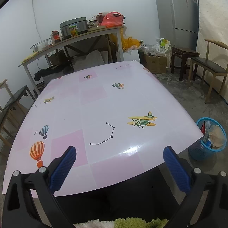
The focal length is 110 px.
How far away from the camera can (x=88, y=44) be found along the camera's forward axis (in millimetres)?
1639

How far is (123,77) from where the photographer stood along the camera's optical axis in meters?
0.451

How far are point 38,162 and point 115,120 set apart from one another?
234 mm

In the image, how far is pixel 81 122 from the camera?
0.285m

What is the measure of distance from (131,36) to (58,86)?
2009 millimetres

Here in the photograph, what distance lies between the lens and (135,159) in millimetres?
184

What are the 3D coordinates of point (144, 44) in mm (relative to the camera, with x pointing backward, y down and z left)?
(-1748, -1385, -593)

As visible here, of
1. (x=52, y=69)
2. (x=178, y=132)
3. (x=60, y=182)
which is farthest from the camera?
(x=52, y=69)

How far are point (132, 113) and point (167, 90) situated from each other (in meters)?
0.166

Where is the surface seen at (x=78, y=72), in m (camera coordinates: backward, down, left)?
(-0.622, -0.261, 0.229)

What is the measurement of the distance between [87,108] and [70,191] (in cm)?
23.5

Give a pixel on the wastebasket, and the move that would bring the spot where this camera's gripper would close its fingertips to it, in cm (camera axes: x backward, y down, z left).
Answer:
(208,140), offset (-33.1, 11.8, -57.3)

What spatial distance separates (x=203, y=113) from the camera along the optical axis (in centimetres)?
79.5

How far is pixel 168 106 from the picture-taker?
27.4 centimetres

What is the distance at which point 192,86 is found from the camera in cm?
112.8

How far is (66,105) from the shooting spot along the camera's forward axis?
36.2 centimetres

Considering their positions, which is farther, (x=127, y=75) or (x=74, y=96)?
(x=127, y=75)

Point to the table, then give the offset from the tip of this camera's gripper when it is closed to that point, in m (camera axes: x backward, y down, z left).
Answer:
(92,105), offset (-0.202, -0.066, 0.072)

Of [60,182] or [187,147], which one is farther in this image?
[187,147]
